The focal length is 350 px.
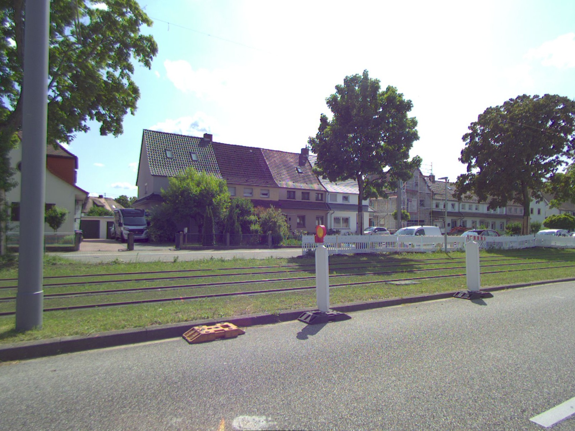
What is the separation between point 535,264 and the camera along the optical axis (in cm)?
1458

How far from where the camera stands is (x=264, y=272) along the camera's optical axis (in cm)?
1094

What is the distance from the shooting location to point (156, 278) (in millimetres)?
9315

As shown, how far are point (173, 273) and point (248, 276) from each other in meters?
2.18

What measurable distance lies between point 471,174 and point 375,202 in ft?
65.7

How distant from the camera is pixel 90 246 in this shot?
1999cm

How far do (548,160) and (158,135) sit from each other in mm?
35152

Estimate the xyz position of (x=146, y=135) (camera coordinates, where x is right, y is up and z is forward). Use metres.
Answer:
(-13.91, 7.59, 34.36)

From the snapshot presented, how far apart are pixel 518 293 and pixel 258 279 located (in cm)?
617

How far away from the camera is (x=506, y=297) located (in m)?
7.57

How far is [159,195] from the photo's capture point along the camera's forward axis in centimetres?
3093

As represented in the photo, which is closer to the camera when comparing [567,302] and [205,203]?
[567,302]

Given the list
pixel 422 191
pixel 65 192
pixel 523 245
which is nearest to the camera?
pixel 65 192

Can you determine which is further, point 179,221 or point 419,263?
point 179,221

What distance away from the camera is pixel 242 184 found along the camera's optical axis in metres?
35.9

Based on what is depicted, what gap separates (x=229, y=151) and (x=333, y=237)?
23387mm

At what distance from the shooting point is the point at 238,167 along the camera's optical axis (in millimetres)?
37425

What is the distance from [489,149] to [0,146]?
30.6 meters

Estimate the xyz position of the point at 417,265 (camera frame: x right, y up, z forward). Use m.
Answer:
(4.75, -1.78, 13.15)

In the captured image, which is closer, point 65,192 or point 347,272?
point 347,272

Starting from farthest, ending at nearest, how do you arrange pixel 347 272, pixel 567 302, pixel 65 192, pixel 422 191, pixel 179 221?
pixel 422 191, pixel 179 221, pixel 65 192, pixel 347 272, pixel 567 302

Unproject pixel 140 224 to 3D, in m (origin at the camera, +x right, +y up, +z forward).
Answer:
(-11.87, -0.70, 28.17)

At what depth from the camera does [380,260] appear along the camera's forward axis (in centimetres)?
1525
